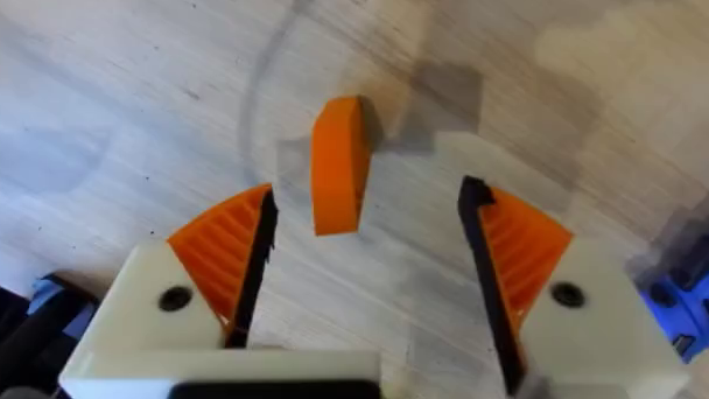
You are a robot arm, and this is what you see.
Operator: Check whether the distance from the camera to the surface at (641, 229) is below 0.47 m.
Robot: yes
Operator: Determine whether the surface at (393, 81) or the surface at (16, 221) is closer to the camera. Reply in plain English.
Robot: Between the surface at (393, 81) and the surface at (16, 221), the one that comes first in depth is the surface at (393, 81).
Operator: farther from camera: the surface at (114, 165) or the surface at (288, 14)? Reply in plain English.
Robot: Comparing how far the surface at (114, 165) and the surface at (288, 14) are from the camera, the farther is the surface at (114, 165).
Operator: From this vantage point, how far off is the surface at (182, 36)? Roughly is fine. Reply in plain English.
Robot: Measured from the camera, the surface at (182, 36) is 0.26 m away.
Operator: i need the depth for the surface at (292, 83)
Roughly is fine. Reply in plain English.
Robot: The depth at the surface at (292, 83) is 0.26 m.
